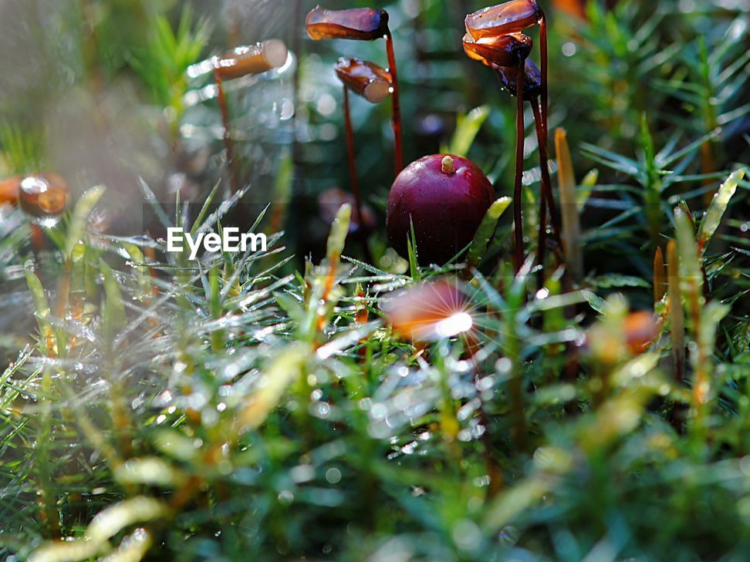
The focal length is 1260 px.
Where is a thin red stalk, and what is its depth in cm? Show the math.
Pixel: (518, 180)
Edge pixels: (518, 270), (522, 65)
Size in the image = sqrt((522 - 518)^2 + (270 - 65)^2) = 205 px
True size: about 1.8 cm
Depth = focal length * true size / size in the image = 1260 * 1.8 / 205 = 11.1 cm
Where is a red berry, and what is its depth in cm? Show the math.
Pixel: (437, 206)
Edge pixels: (399, 252), (474, 163)
Size in the image = sqrt((474 - 399)^2 + (252 - 163)^2) = 116 px
True size: about 1.0 cm
Depth = focal length * true size / size in the image = 1260 * 1.0 / 116 = 10.9 cm
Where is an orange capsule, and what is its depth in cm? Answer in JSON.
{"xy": [23, 194], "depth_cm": 11.9}
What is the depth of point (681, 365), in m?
0.10
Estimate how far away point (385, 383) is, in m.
0.10
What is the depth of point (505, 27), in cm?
10.7
